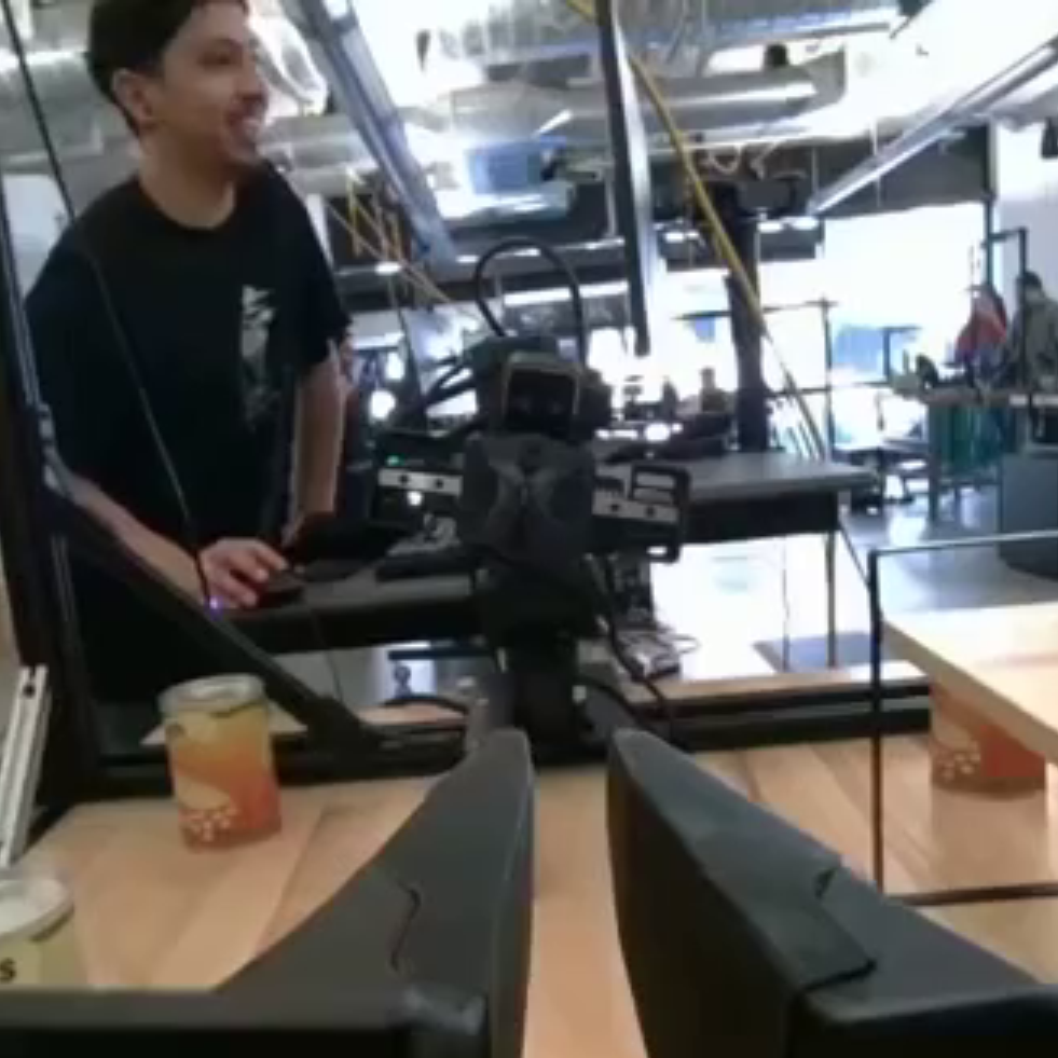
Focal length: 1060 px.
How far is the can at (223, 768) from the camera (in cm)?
67.5
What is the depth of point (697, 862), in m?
0.077
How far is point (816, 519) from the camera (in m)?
1.139
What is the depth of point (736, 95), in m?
4.601
